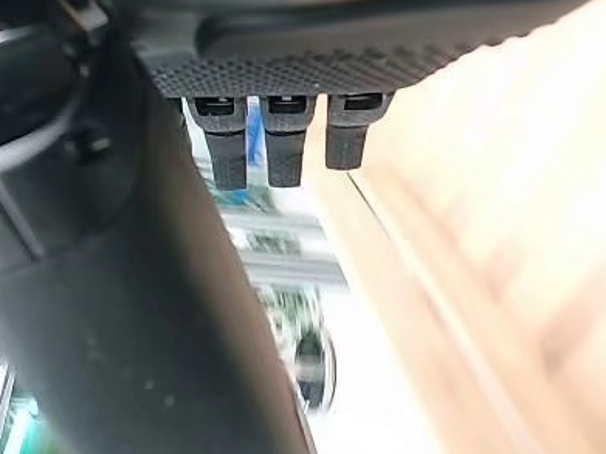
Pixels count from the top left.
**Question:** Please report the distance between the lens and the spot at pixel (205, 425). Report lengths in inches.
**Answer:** 3.0 inches.

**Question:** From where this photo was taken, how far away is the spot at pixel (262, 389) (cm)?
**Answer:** 8.4 centimeters.

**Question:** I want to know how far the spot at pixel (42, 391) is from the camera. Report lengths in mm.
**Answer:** 64 millimeters.

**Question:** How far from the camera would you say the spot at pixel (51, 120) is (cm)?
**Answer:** 5.0 centimeters.

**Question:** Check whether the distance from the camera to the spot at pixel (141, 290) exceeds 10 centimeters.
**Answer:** Nope.

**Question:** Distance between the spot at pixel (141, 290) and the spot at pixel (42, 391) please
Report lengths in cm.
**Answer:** 2.3 centimeters.

